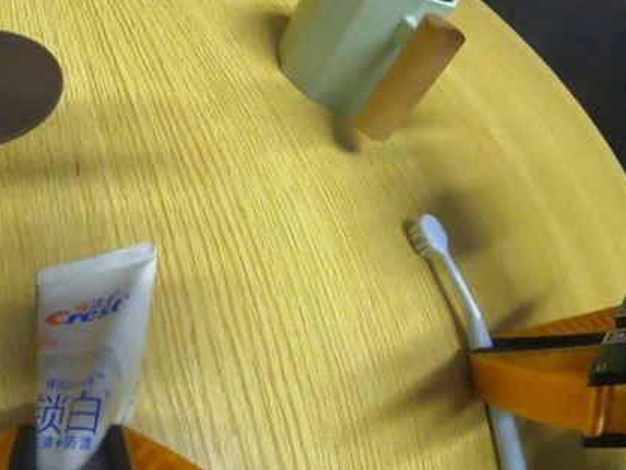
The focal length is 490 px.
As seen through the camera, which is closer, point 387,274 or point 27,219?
point 27,219

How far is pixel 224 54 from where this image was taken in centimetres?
28.6

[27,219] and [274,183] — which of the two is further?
[274,183]

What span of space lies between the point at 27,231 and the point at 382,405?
195 millimetres

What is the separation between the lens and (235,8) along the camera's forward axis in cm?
31.8

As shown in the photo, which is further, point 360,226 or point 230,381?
point 360,226

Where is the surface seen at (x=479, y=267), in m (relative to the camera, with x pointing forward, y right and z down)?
(0.323, 0.120, 0.023)

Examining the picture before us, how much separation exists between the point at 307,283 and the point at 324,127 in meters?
0.12

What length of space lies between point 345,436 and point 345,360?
0.133 feet

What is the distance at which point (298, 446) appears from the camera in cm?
19.9

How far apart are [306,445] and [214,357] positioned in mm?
64

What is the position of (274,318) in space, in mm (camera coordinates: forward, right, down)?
(218, -16, 42)

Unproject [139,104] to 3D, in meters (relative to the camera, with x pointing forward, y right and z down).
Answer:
(0.233, -0.087, -0.079)

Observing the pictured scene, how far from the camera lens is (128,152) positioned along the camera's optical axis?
0.710 ft

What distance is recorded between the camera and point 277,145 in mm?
272

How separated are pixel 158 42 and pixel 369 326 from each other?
21.7 cm

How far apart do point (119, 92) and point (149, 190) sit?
0.227 ft

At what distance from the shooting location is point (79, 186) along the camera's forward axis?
0.20 m

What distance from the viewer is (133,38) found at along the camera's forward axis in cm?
25.4

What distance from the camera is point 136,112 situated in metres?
0.23

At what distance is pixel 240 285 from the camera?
21.6cm
